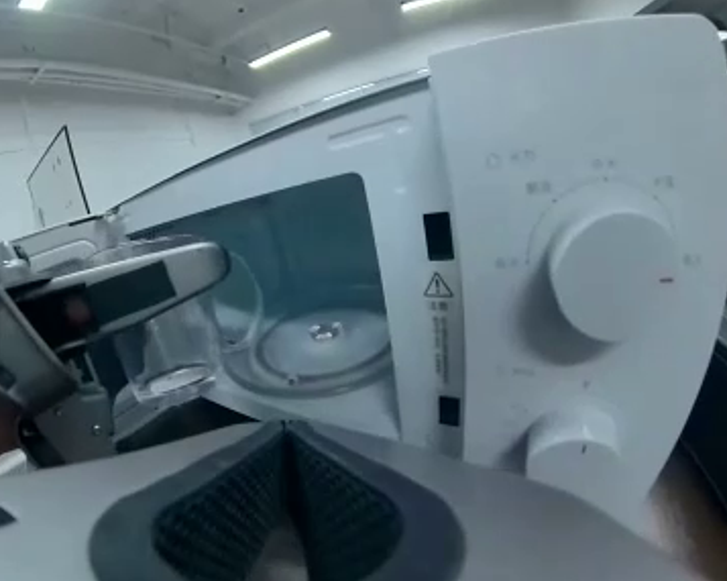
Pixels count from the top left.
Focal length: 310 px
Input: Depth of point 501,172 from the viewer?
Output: 0.09m.
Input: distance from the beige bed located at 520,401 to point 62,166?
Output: I can't see the beige bed here.
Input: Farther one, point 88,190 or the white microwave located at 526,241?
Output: Point 88,190.
